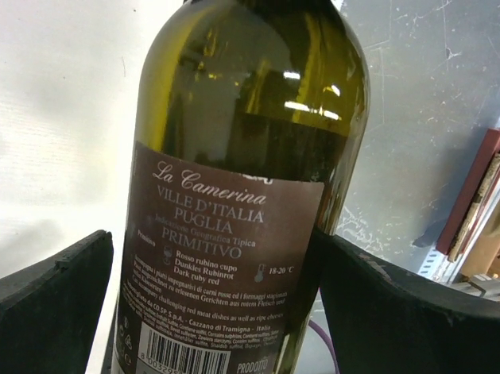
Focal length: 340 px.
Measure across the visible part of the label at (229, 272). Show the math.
Actual size ≈ 5.6 cm
Opposite edges: (122, 261), (297, 280)
Apparent size = sqrt((297 - 122)^2 + (280 - 261)^2) = 176 px
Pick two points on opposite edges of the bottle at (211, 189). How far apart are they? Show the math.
Actual size ≈ 6.7 cm
Opposite edges: (130, 181), (341, 202)
Apparent size = sqrt((341 - 130)^2 + (202 - 181)^2) = 212 px
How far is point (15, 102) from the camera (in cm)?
25.2
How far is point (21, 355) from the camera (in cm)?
7.8
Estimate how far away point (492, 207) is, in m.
0.571
